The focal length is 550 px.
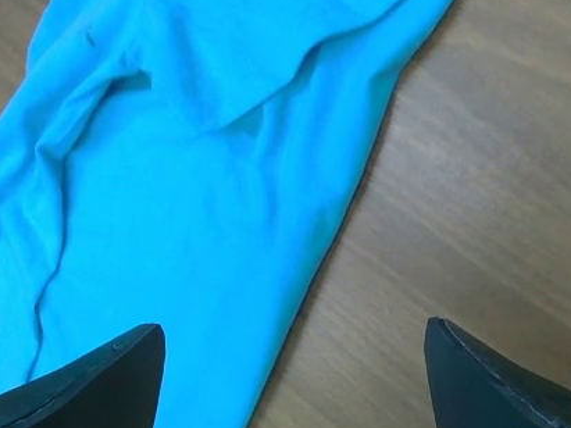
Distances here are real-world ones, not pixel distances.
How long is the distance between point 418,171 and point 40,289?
0.239 meters

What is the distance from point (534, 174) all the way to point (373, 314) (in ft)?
0.288

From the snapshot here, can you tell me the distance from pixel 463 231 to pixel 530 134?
1.78 inches

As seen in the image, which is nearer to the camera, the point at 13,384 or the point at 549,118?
the point at 549,118

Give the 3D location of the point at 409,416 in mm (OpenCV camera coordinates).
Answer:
(53, 87, 227)

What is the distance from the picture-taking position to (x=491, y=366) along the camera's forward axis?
0.337ft

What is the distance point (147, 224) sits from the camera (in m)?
0.300

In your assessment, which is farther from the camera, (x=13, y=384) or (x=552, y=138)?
(x=13, y=384)

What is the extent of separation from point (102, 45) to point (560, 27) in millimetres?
220

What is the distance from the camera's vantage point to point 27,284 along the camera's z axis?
0.343 metres

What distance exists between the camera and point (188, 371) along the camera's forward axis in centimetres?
27.9

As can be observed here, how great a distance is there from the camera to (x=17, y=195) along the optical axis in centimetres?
34.7

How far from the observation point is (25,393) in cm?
9.5

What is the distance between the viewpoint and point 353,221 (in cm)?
24.5

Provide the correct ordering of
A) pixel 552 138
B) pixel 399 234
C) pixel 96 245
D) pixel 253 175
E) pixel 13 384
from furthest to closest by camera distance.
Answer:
1. pixel 13 384
2. pixel 96 245
3. pixel 253 175
4. pixel 399 234
5. pixel 552 138

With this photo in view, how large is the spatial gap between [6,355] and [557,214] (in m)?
0.332

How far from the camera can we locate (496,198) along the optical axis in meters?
0.216

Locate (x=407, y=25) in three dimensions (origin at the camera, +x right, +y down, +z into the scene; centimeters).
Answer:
(5.0, -7.7, 22.9)

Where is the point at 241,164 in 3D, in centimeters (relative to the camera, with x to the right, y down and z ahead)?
(-2.1, -2.4, 27.2)

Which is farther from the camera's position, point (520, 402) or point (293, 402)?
point (293, 402)

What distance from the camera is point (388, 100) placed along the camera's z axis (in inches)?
9.39

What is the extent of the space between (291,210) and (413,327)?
0.075 m

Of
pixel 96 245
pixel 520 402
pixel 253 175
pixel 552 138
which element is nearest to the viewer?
pixel 520 402
